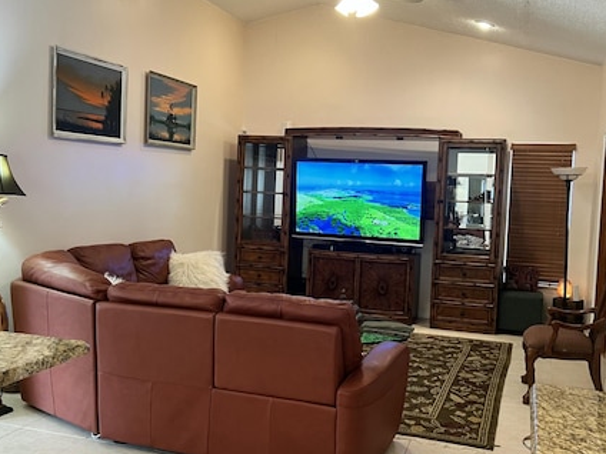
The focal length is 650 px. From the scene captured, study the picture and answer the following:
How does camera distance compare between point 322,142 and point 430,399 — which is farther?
point 322,142

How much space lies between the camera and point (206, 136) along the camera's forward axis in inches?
270

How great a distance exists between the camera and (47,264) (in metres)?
3.92

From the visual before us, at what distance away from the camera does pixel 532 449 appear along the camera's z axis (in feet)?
4.88

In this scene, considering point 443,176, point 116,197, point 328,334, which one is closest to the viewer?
point 328,334

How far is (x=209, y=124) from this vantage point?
6899 millimetres

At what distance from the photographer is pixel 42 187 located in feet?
15.0

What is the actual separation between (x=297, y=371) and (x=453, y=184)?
4.02 m

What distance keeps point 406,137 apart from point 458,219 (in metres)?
1.07

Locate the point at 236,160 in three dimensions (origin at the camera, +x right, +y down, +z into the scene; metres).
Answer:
(-0.77, -0.77, 7.53)

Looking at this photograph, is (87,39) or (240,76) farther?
(240,76)

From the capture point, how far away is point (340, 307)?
9.97ft

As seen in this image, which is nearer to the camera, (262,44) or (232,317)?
(232,317)

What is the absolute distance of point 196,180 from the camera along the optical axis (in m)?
6.70

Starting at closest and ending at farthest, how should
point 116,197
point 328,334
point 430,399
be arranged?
1. point 328,334
2. point 430,399
3. point 116,197

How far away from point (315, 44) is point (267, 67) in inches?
24.1

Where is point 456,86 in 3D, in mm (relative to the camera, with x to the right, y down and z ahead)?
(1636, -1500, 6895)

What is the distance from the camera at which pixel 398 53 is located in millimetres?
7059

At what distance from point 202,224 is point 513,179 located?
3293 mm

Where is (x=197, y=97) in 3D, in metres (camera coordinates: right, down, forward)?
(-1.07, -1.32, 6.57)

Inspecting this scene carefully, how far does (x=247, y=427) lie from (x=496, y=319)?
3.96 meters

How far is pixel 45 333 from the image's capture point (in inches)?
147

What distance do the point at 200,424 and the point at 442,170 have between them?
415 centimetres
